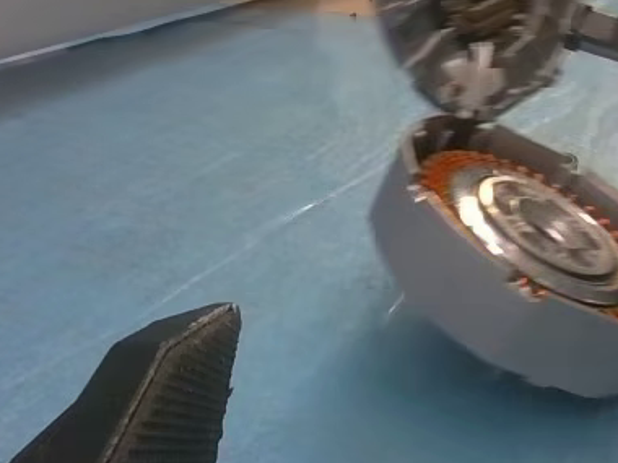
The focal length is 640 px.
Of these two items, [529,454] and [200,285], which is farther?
[200,285]

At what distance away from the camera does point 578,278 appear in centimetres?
14.9

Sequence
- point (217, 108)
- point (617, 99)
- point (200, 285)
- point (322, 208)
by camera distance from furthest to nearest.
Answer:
point (217, 108) → point (617, 99) → point (322, 208) → point (200, 285)

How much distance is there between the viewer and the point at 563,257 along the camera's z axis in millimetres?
153

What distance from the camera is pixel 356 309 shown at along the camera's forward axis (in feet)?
0.70

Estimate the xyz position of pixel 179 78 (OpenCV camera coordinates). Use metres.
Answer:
(-0.093, -0.111, 0.490)

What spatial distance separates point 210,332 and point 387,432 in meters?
0.09

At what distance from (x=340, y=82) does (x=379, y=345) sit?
28.5cm

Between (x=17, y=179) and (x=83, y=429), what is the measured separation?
0.31 meters

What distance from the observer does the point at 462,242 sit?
14.1 cm

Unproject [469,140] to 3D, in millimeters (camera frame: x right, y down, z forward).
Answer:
(48, -27, 190)

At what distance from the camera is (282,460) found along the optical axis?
16.0 centimetres

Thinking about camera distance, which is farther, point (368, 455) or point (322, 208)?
point (322, 208)

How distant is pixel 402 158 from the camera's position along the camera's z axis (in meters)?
0.17

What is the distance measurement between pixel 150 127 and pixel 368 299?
0.757 ft

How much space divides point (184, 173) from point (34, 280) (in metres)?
0.10

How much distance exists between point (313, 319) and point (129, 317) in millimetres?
64

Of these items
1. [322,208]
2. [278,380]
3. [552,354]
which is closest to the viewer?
[552,354]

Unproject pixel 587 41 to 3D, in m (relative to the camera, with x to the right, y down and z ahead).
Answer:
(0.077, -0.053, 0.170)

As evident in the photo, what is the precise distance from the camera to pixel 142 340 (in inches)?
3.35

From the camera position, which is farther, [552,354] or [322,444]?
[322,444]

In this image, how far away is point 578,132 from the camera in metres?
0.33

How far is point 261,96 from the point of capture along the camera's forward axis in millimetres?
429
